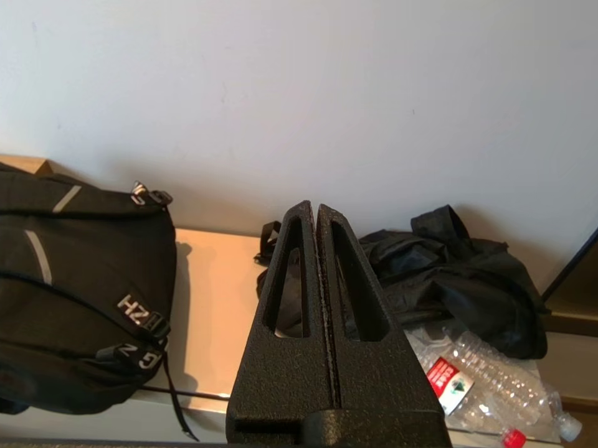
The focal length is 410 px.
Tell me the distance from the camera to the spot at pixel 233,183. I'd say 29.7 in.
Tell me the distance from the camera to the spot at pixel 304,354. I'd say 3.1 in.
Tell me the distance from the camera to the spot at pixel 83,55. I'd say 23.6 in.
Tell me the distance from the camera to the spot at pixel 181,90. I'd say 24.7 in.
Tell me the distance from the camera to the spot at pixel 476,426. I'd say 24.0 in.
